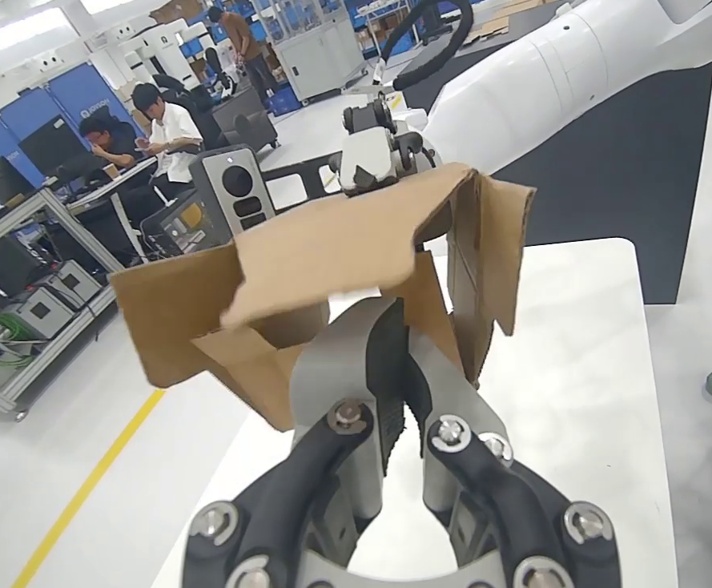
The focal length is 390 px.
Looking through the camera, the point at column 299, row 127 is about 4.85m away.
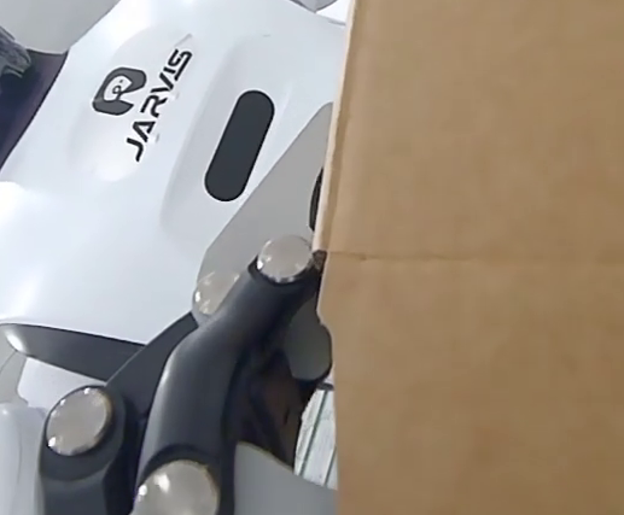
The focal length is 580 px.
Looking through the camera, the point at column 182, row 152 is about 0.34m away.
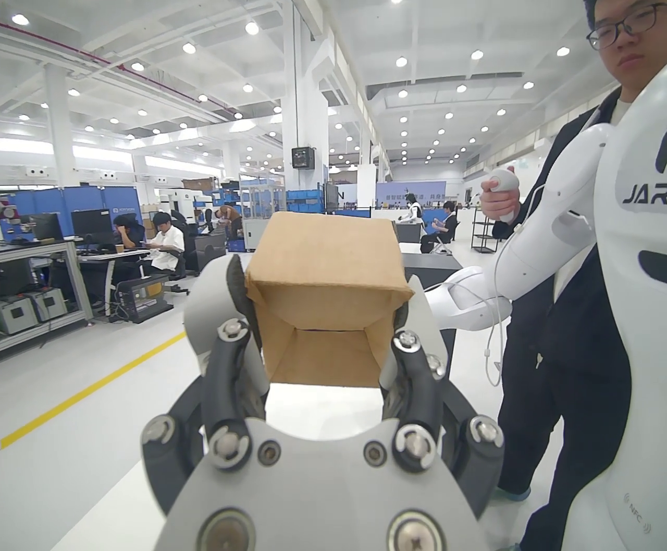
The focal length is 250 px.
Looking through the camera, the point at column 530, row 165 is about 5.85m away.
